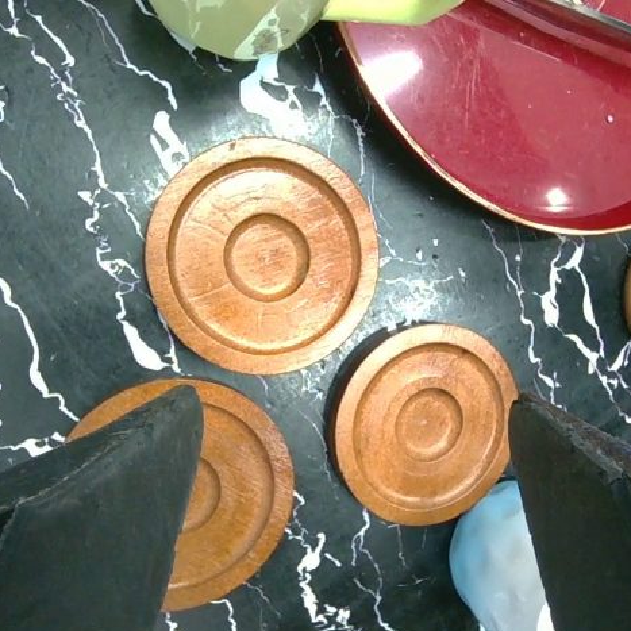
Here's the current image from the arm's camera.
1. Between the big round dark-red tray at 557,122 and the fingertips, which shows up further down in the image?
The fingertips are further down in the image.
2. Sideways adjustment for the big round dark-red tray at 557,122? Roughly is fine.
The lateral move that lines the hand up with the big round dark-red tray at 557,122 is 11 cm right.
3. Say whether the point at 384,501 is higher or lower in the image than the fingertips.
The point at 384,501 is lower in the image.
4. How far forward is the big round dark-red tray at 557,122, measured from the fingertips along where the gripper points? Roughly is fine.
Moving straight along its axis, the tool tip reaches the level of the big round dark-red tray at 557,122 after 22 cm.
